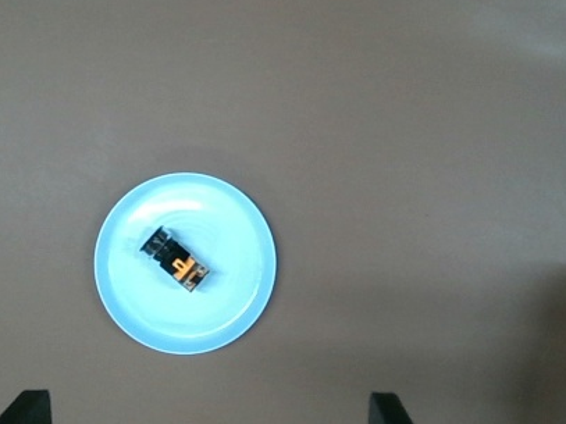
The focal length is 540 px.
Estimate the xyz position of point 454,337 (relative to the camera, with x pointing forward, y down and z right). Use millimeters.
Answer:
(577, 132, 179)

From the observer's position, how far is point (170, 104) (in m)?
0.569

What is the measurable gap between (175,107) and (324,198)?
18.5 centimetres

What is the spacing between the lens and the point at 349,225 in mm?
576

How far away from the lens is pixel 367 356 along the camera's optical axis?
57.1 cm

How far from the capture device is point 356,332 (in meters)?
0.571

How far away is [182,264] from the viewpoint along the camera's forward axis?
20.66 inches

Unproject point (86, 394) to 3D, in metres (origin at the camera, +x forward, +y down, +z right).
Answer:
(0.550, 0.192, -0.207)

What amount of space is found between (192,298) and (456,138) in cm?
32.7

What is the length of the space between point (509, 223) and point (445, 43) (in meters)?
0.203

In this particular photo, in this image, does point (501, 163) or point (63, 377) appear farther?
point (501, 163)

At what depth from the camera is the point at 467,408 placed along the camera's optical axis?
0.575 metres

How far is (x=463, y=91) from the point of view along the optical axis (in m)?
0.590

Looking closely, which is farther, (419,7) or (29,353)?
(419,7)

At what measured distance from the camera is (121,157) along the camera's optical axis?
56.4 centimetres

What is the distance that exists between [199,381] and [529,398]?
1.135ft

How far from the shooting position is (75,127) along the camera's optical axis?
562 mm

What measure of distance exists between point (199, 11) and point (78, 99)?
160 mm

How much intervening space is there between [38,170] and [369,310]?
0.381m

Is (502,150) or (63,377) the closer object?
(63,377)

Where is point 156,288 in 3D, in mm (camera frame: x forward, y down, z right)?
(556, 80, -133)
